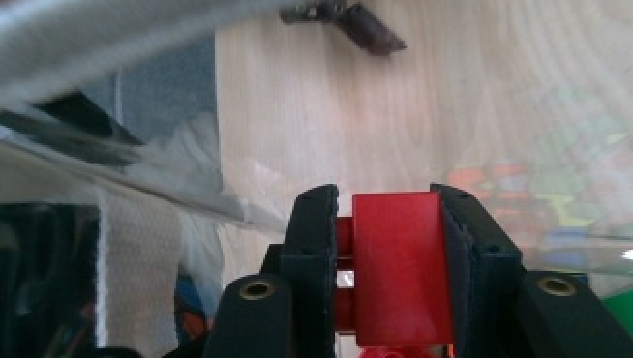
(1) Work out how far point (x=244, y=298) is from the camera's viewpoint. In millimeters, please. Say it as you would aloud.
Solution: sixty-eight millimetres
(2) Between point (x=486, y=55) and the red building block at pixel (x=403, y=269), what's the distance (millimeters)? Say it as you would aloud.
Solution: two hundred three millimetres
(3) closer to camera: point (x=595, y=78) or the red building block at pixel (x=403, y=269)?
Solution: the red building block at pixel (x=403, y=269)
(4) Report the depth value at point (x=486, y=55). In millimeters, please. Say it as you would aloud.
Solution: two hundred forty-eight millimetres
